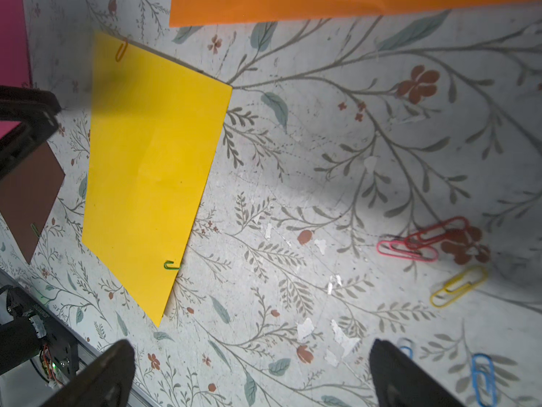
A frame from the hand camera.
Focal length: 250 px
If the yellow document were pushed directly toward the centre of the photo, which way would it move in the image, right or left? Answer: right
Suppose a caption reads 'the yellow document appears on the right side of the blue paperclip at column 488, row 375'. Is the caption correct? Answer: no
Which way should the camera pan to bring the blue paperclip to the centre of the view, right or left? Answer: right
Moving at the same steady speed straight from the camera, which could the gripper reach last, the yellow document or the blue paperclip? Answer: the yellow document
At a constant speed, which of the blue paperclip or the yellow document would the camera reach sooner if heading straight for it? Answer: the blue paperclip
